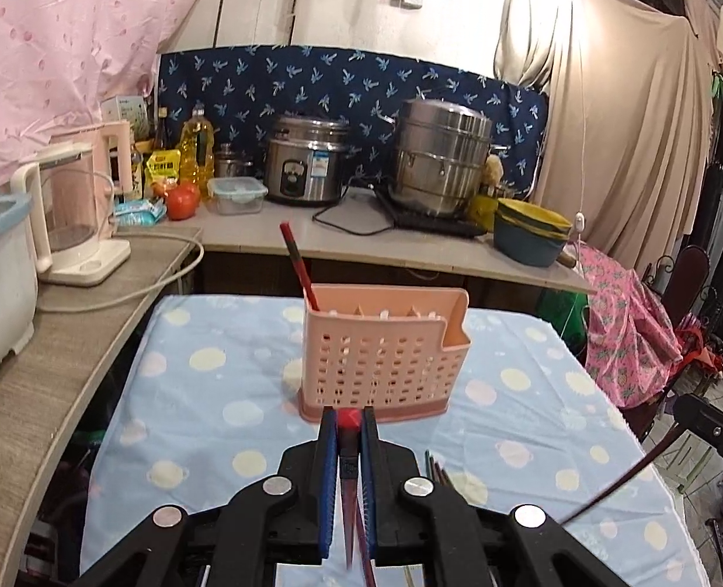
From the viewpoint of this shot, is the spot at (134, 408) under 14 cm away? Nope
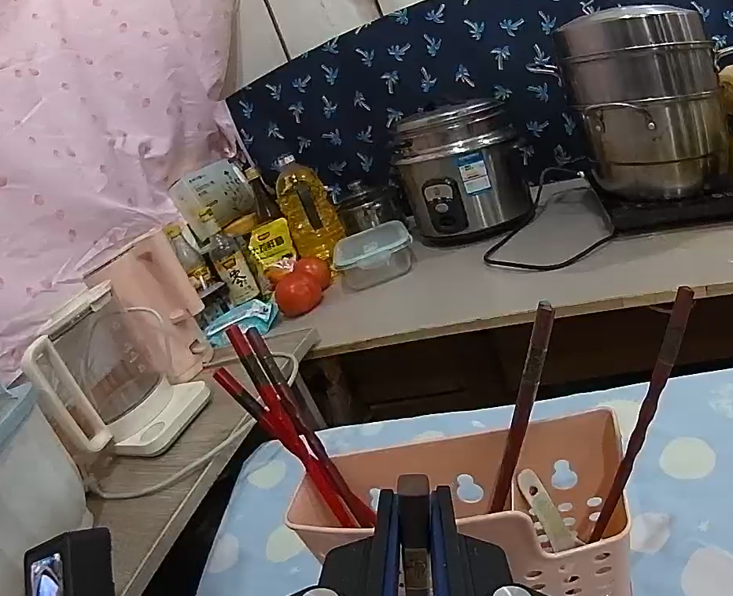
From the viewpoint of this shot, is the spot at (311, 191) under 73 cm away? Nope
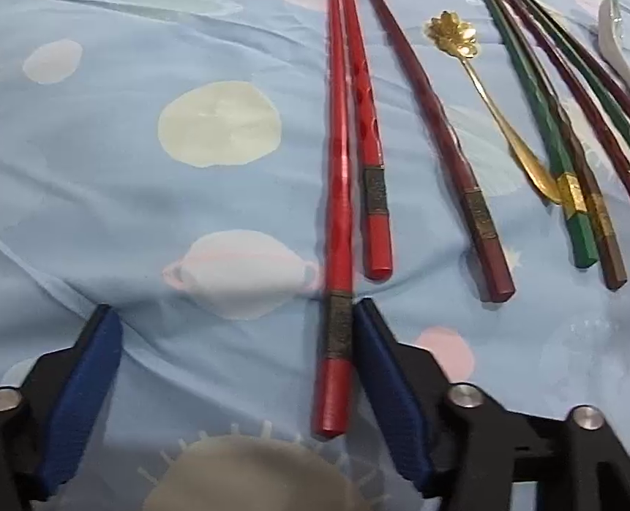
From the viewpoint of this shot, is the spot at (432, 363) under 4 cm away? Nope
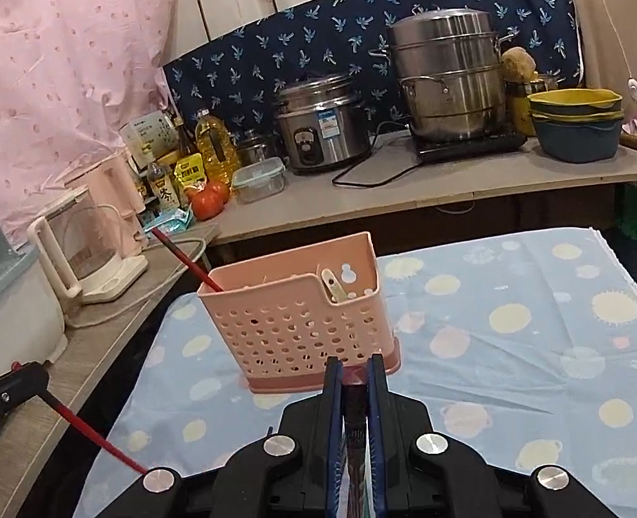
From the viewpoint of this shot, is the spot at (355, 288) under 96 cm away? Yep
